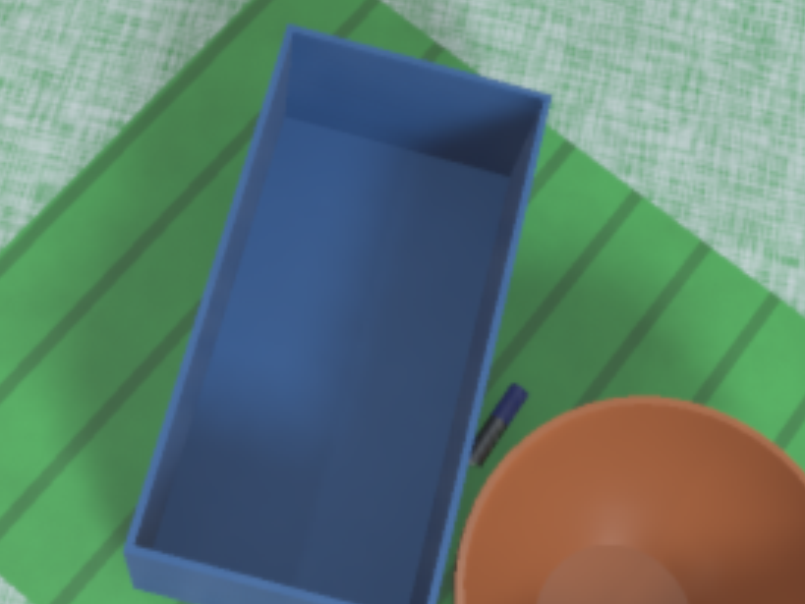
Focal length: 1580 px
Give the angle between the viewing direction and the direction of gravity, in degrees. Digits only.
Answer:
20
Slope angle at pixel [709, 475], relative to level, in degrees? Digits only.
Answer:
62
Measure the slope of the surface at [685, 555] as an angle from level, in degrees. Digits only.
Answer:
40
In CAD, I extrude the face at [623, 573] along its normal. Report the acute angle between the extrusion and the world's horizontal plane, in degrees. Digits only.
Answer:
90
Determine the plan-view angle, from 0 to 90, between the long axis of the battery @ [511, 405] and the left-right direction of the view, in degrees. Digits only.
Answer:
56
